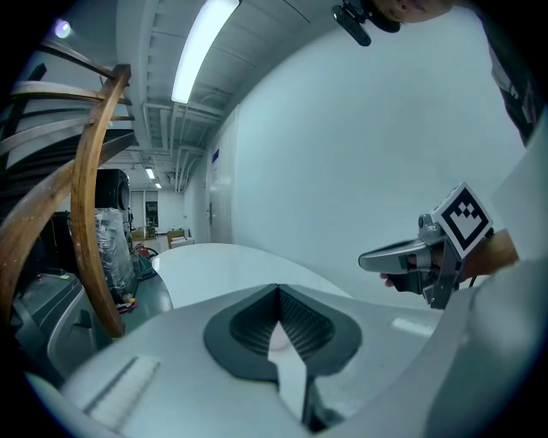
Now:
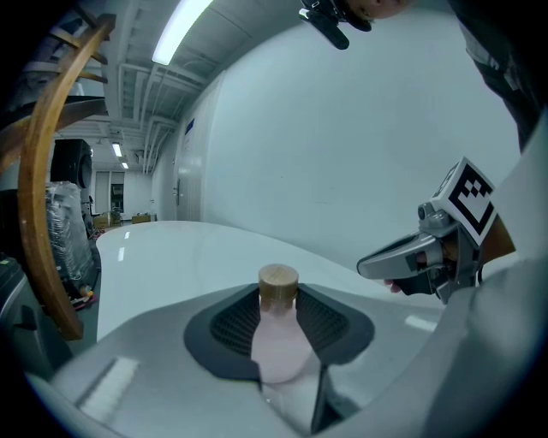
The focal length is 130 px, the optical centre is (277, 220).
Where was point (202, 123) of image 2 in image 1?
[226, 153]
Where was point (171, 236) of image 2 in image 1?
[212, 259]
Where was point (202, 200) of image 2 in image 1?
[233, 223]
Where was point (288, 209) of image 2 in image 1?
[302, 236]
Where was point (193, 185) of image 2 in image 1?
[224, 208]
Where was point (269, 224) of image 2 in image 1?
[288, 248]
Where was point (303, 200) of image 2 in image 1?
[313, 230]
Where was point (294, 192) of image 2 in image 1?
[306, 224]
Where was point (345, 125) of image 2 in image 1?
[344, 164]
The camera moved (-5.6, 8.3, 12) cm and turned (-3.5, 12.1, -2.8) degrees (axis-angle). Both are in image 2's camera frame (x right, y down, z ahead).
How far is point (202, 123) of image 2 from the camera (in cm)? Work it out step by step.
Match in image 1: (226, 153)
Lens distortion: too large to triangulate
Depth ≈ 88.1 cm
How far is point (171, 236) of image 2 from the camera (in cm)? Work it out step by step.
Match in image 1: (212, 259)
Lens distortion: too large to triangulate
Depth ≈ 41.5 cm
